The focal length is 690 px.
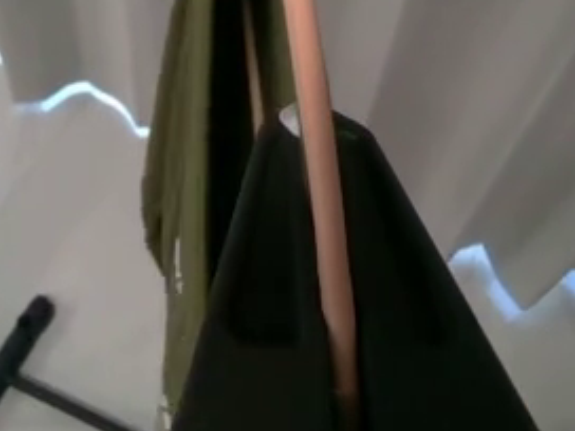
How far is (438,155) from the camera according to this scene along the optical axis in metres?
1.060

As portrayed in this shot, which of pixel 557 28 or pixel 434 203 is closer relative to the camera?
pixel 557 28

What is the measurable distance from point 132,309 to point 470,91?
62.8cm

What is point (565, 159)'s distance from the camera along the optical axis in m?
0.946

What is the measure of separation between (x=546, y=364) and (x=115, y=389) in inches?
27.54

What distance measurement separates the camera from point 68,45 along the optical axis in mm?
1211

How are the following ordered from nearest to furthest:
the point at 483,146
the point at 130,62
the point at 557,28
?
the point at 557,28, the point at 483,146, the point at 130,62

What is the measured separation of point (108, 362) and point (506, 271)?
2.198ft

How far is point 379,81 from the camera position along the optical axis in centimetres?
95.6

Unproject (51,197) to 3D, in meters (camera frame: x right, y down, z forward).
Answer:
(-0.421, -0.033, 1.209)

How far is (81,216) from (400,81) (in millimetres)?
605

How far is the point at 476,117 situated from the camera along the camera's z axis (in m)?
0.952

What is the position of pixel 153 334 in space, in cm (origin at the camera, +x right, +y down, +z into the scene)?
(-21.7, 19.0, 111.8)

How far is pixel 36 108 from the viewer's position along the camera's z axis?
1.290m

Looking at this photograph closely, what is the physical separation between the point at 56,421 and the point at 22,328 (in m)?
0.149

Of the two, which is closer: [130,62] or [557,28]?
[557,28]

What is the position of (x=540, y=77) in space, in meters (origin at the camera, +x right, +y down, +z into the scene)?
(0.307, -0.170, 0.835)

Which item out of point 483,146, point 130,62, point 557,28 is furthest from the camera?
point 130,62

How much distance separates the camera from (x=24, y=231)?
1.172 meters

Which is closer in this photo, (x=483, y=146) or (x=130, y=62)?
(x=483, y=146)

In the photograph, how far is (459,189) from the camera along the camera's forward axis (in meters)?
1.058

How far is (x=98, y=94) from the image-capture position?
4.278 ft

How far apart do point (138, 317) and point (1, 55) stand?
531 mm
